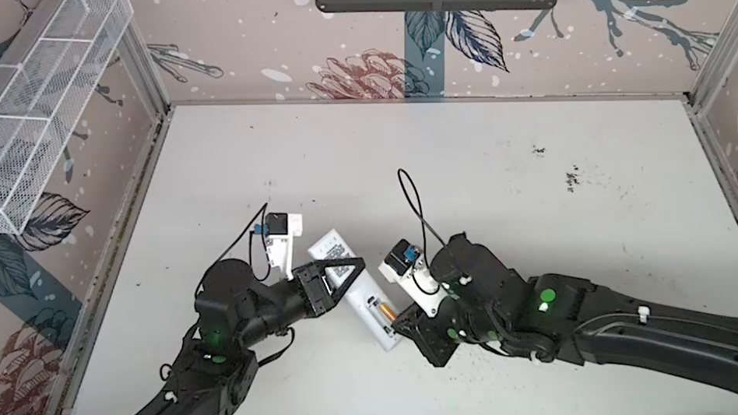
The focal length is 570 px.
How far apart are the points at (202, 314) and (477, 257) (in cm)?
31.8
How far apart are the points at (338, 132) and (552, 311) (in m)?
0.736
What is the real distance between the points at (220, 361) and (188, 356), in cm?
3.9
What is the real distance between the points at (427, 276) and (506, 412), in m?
0.248
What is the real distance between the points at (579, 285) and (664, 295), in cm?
46.4
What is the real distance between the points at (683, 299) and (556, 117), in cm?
44.6
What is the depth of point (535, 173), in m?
1.124
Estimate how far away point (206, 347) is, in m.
0.680
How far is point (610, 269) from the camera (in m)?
0.981
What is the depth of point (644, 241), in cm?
102.7
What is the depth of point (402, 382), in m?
0.862
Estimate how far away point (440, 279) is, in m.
0.603
